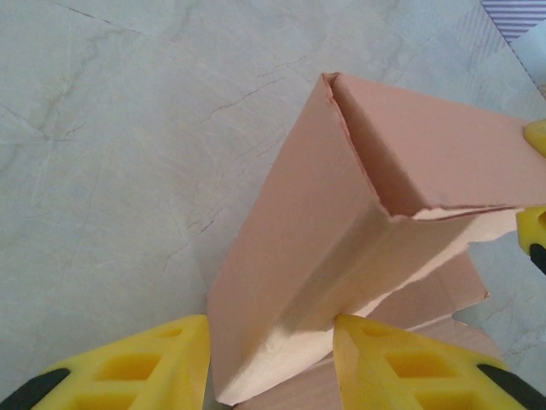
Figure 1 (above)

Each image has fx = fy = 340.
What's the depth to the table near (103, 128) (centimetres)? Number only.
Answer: 14.1
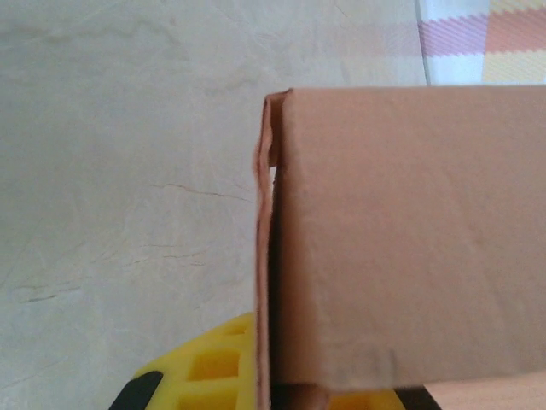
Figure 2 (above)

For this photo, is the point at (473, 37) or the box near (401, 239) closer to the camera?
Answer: box near (401, 239)
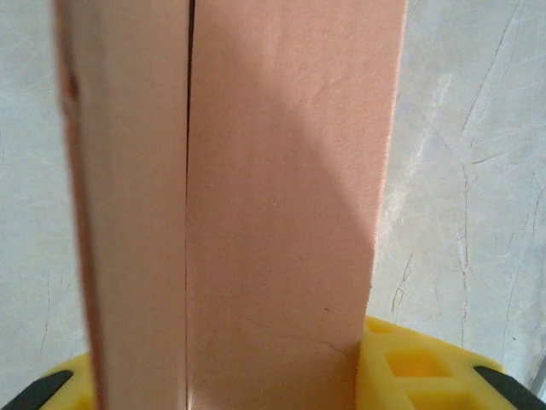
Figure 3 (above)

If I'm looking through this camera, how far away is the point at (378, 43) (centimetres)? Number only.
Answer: 6.0
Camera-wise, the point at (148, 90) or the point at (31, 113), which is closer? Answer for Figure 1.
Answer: point at (31, 113)
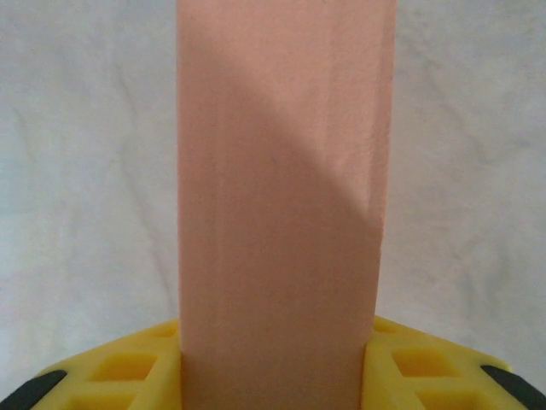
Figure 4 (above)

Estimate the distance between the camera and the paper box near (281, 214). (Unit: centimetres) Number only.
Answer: 6.5
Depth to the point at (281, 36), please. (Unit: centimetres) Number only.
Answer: 6.1
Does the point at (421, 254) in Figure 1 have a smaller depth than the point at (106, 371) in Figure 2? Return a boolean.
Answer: True
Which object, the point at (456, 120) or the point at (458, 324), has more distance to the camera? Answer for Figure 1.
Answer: point at (458, 324)
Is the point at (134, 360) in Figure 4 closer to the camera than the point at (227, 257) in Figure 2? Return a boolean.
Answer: True
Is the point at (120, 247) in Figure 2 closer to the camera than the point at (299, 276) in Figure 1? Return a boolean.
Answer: False
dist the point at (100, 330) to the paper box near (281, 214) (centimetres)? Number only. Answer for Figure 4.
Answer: 26.8
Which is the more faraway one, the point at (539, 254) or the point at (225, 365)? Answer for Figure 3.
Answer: point at (539, 254)
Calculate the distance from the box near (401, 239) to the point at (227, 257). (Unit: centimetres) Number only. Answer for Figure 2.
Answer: 14.6
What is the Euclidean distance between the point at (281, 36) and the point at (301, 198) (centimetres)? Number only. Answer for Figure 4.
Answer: 3.0
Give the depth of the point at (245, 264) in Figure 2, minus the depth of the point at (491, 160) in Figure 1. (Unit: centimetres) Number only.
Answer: 12.6
